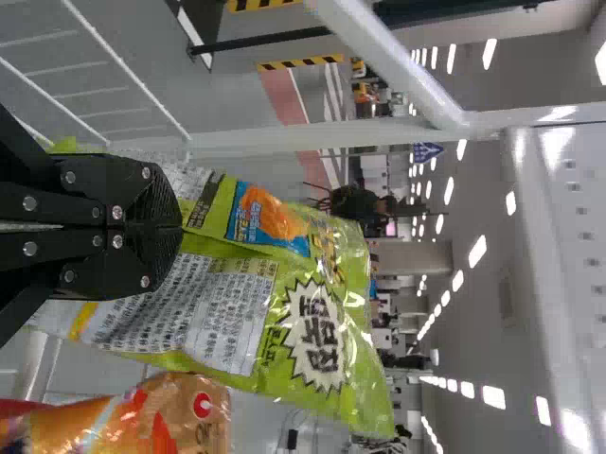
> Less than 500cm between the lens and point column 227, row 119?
Yep.
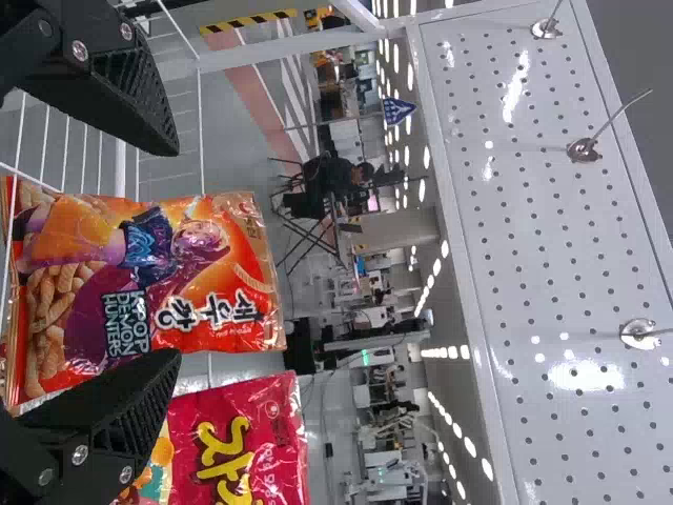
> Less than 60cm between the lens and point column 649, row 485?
Yep.
